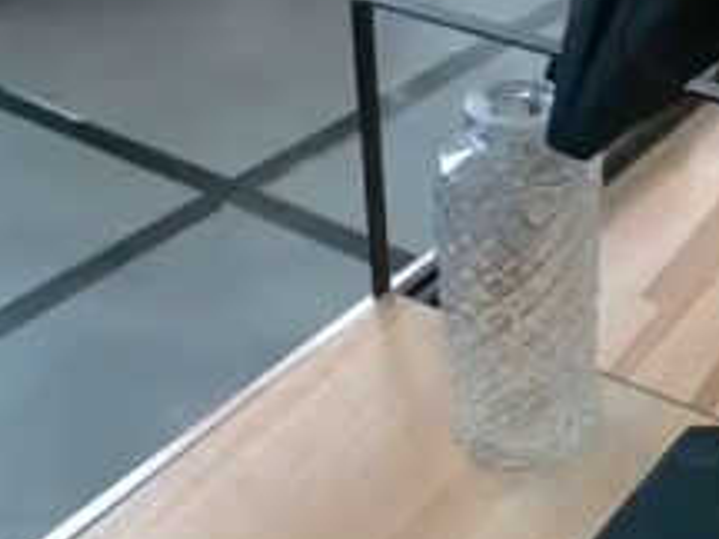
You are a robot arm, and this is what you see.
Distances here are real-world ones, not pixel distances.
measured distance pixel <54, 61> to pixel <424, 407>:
267 centimetres
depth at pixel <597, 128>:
31 centimetres
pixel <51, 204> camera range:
235 centimetres
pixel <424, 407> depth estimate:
42 centimetres
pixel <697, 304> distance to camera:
53 centimetres
